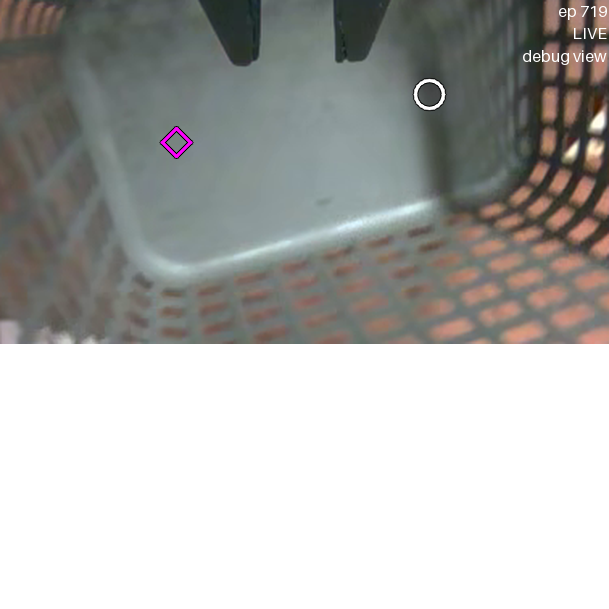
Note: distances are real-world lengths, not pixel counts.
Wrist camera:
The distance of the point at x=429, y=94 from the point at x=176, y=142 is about 20.7 cm.
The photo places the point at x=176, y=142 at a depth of 38.9 cm.
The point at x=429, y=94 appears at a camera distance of 43.6 cm.
